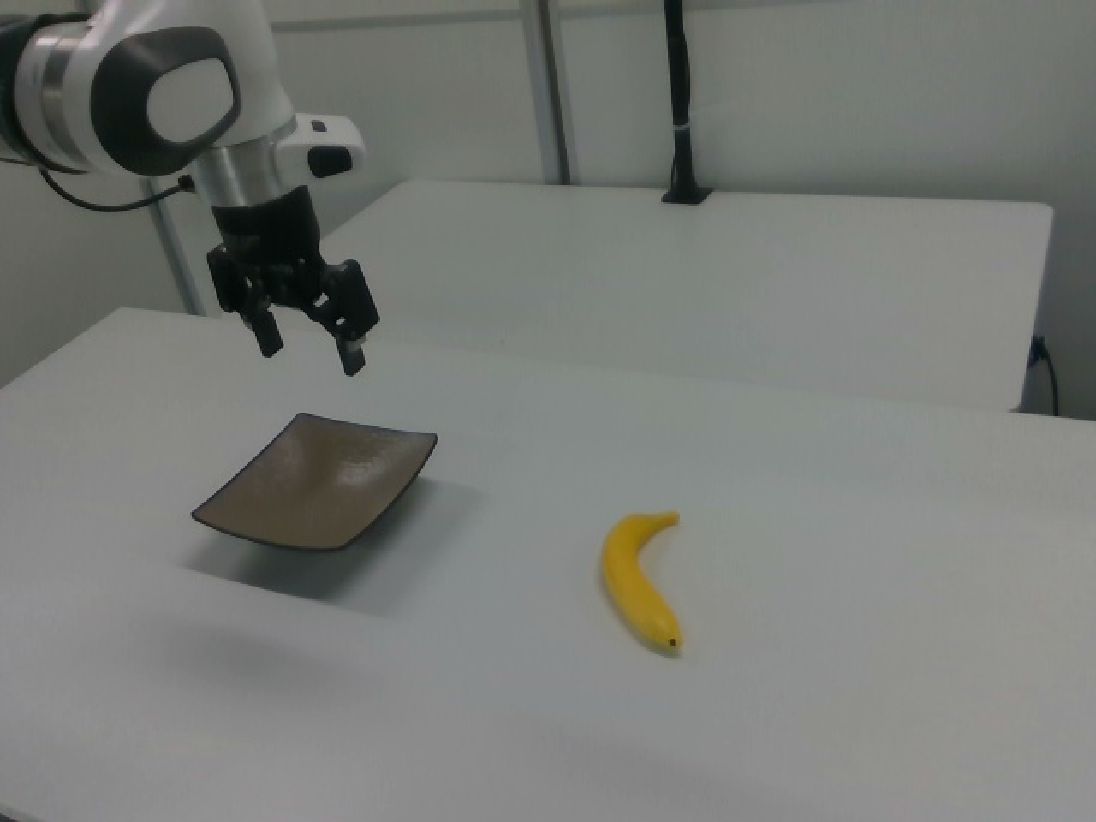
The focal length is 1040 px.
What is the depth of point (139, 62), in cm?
64.2
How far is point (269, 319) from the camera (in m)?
0.913
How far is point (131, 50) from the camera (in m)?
0.642
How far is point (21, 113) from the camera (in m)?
0.668
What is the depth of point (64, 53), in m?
0.648
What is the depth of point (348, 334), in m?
0.854
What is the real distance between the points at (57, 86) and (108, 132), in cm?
4.4
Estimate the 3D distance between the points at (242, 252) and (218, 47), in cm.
16.8
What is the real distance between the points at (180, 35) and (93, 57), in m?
0.058
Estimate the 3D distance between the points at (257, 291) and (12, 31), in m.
0.257
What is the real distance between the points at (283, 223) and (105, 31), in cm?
19.0
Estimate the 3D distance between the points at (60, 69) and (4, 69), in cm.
5.3
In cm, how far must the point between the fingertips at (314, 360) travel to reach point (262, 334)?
5.0
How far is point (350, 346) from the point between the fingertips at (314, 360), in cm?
6.2
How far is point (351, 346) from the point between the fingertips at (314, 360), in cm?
6.4
